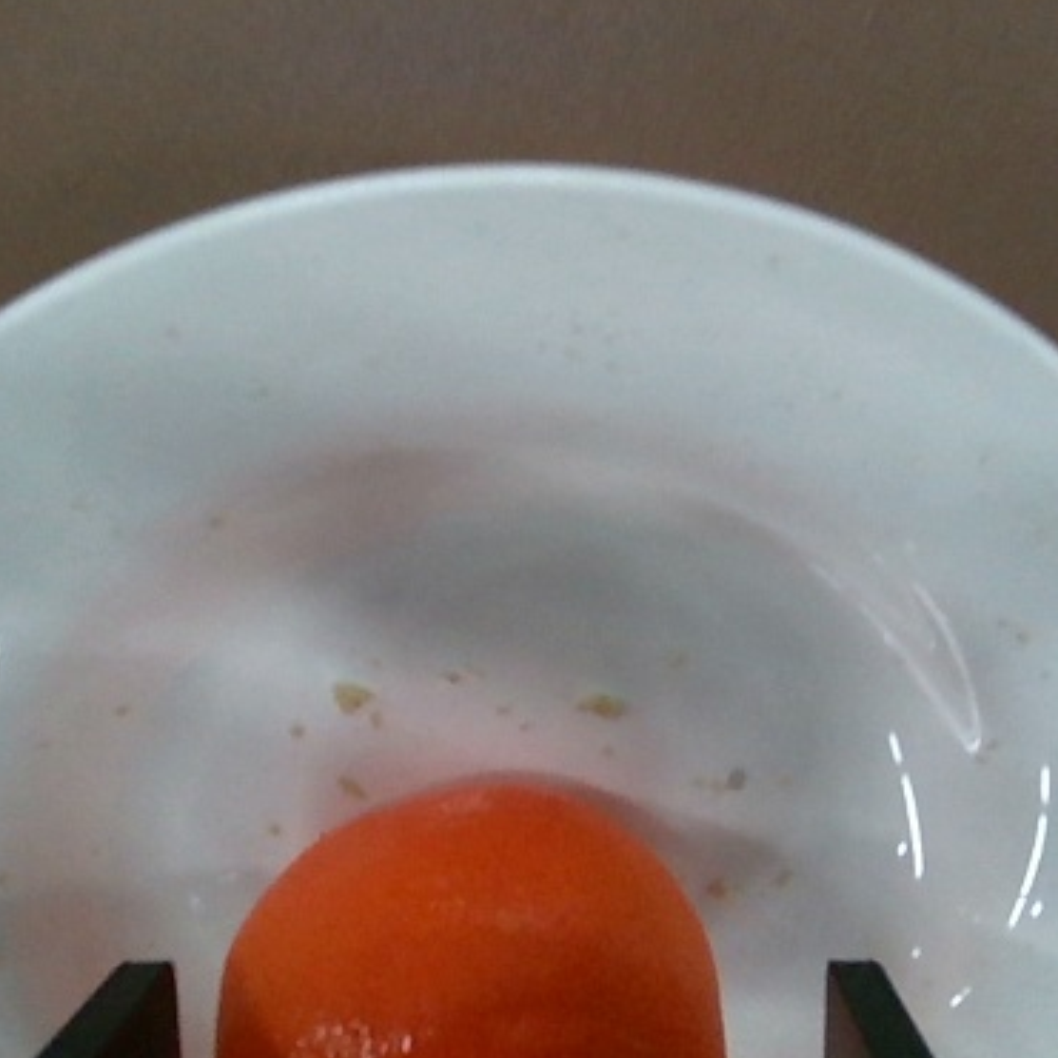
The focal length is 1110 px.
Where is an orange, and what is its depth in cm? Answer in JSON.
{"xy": [471, 1008], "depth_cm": 13.1}
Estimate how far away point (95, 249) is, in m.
0.148
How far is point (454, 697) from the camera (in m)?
0.165
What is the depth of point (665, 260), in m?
0.127
